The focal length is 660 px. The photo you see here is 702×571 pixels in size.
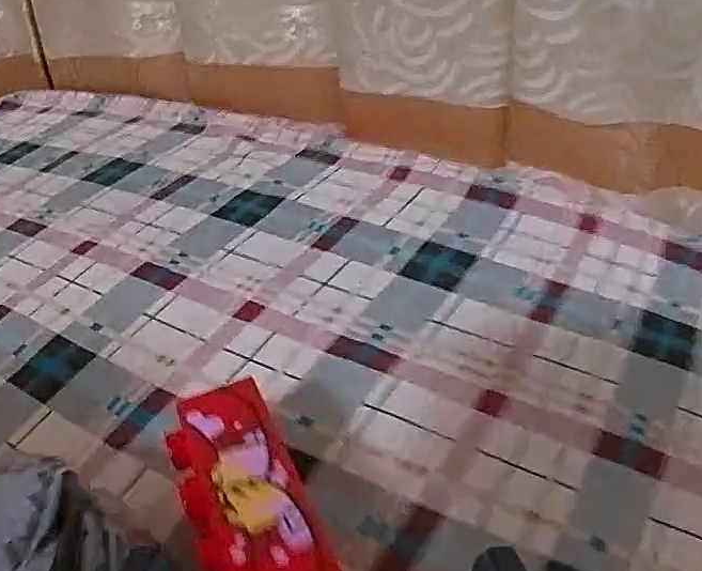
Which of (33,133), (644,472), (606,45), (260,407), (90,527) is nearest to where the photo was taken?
(90,527)

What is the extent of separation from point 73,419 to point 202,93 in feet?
0.760

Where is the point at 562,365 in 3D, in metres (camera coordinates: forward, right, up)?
(0.194, 0.065, -0.023)

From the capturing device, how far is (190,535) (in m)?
0.147

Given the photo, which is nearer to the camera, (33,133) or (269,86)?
(269,86)

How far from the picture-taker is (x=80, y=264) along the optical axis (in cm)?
23.9

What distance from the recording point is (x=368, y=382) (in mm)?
188

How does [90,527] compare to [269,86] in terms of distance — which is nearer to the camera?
[90,527]

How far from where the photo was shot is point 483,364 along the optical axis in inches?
7.63

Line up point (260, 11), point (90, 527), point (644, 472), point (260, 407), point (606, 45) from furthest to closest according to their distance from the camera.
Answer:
point (260, 11) → point (606, 45) → point (644, 472) → point (260, 407) → point (90, 527)

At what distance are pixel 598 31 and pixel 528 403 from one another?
0.154 meters

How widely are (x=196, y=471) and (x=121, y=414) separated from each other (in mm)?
63

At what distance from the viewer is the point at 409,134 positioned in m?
0.300

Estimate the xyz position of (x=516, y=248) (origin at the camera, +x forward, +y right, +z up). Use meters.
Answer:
(0.243, 0.062, 0.015)

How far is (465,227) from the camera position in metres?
0.254

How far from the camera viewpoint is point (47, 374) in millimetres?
192

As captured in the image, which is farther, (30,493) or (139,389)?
(139,389)

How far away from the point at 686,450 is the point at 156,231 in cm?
20.7

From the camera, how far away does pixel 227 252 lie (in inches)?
9.54

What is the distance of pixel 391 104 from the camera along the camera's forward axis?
29.8 cm

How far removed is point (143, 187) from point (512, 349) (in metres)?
0.181

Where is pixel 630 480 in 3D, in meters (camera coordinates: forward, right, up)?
(0.159, 0.076, -0.050)

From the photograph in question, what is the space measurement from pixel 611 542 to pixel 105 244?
210mm
